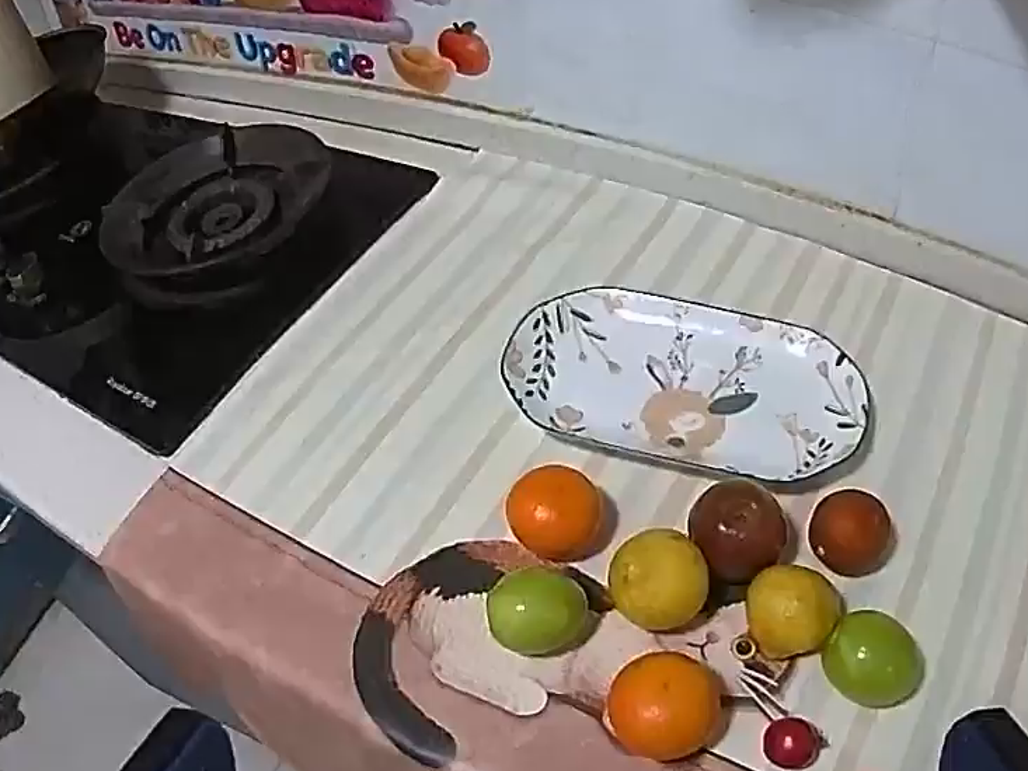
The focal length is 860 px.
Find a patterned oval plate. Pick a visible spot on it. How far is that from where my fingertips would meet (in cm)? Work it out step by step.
Where the fingertips would meet: pixel (583, 687), depth ≈ 13.1 cm
Patterned oval plate: pixel (644, 374), depth ≈ 66.7 cm
Ahead = object depth - fingertip depth = 66.7 - 13.1 = 53.6 cm
Right of the fingertips ≈ 4.6 cm
Down from the fingertips ≈ -10.4 cm
Distance = √(ahead² + right² + down²) = √(53.6² + 4.6² + (-10.4)²) = 54.8 cm
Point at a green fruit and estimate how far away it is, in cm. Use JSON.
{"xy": [870, 659], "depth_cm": 48.3}
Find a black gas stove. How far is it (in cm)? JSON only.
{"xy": [129, 267], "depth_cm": 71.5}
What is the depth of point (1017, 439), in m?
0.631
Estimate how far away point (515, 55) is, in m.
0.770
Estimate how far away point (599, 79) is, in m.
0.752
